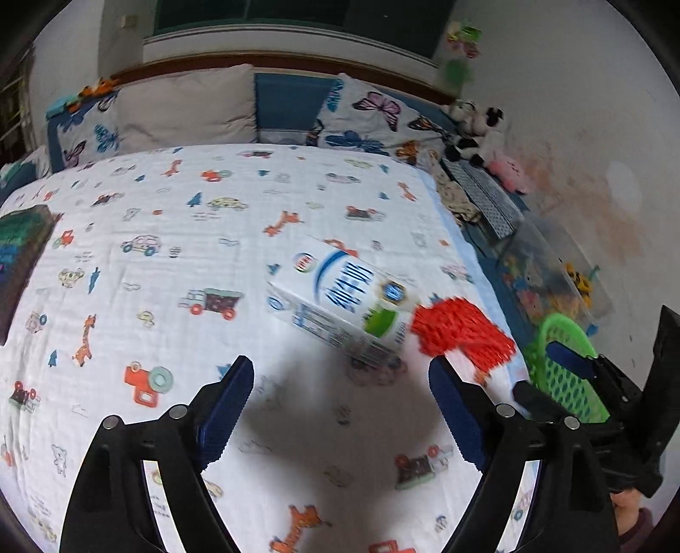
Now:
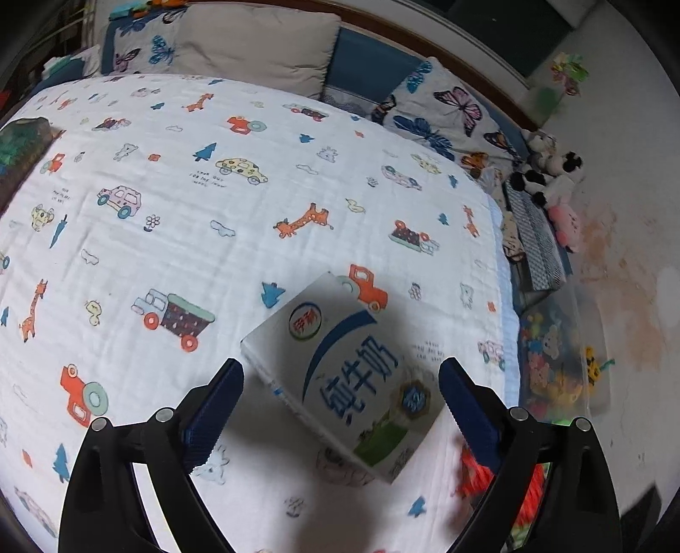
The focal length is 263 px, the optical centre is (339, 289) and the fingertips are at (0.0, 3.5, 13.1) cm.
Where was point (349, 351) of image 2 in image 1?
[337, 272]
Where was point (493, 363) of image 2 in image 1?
[461, 280]
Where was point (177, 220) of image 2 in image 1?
[193, 246]
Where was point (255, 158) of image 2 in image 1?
[233, 195]
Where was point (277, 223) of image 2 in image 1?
[265, 229]
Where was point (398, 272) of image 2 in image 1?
[360, 237]
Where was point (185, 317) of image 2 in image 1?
[222, 299]
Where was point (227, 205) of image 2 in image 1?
[226, 227]
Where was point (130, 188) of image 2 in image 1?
[148, 235]
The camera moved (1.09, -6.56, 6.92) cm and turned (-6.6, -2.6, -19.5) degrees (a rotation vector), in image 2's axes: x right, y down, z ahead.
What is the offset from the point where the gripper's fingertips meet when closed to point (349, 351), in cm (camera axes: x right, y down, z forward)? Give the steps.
In image 1: (337, 272)
Lens distortion: small
Without the rotation = (337, 272) rotated by (6.6, 2.6, 19.5) degrees = (360, 244)
Parallax in y = 244 - 351 = -107 px
Pixels from centre = 244 - 289 = -45 px
Depth = (focal length * move down - pixels from centre * move ahead) / parallax = (263 * (-6.56) - (-45) * 6.92) / (-107) = (-1725.28 - (-311.4)) / (-107) = -1413.88 / (-107) = 13.2 cm
Right of the camera = (x - centre x) * depth / focal length = (349 - 339) * 13.2 / 263 = 0.5 cm
Down from the camera = (y - centre y) * depth / focal length = (351 - 289) * 13.2 / 263 = 3.1 cm
Offset = (right, down, depth) - fingertips = (0.5, 3.1, 13.2) - (0.0, 3.5, 13.1) = (0.5, -0.4, 0.1) cm
Between the fingers? yes
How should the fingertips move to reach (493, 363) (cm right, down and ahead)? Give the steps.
In image 1: (461, 280)
Lens distortion: too large to triangulate
Depth: about 22.0 cm
Right of the camera: about 15.3 cm
Down from the camera: about 7.3 cm
Offset = (right, down, depth) - fingertips = (15.3, 7.3, 22.0) - (0.0, 3.5, 13.1) = (15.3, 3.8, 8.9) cm
Between the fingers? no
